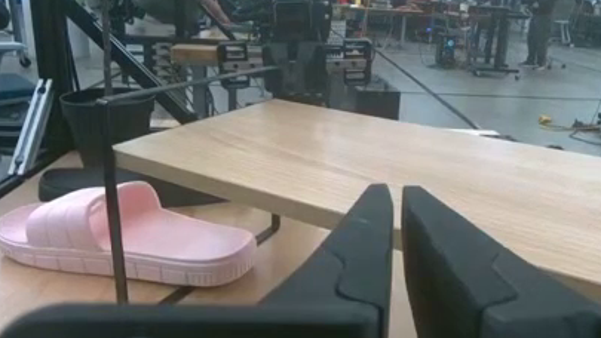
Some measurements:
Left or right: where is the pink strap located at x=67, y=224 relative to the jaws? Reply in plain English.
The answer is left.

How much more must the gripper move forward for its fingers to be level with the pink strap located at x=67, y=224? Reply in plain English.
27.5 centimeters more.

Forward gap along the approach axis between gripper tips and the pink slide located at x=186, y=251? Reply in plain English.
Something like 27.1 centimeters.

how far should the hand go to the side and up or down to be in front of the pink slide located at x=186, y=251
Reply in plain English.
Shift 15.4 centimeters left and 18.5 centimeters down.

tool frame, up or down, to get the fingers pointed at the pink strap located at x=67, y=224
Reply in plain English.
It's down.

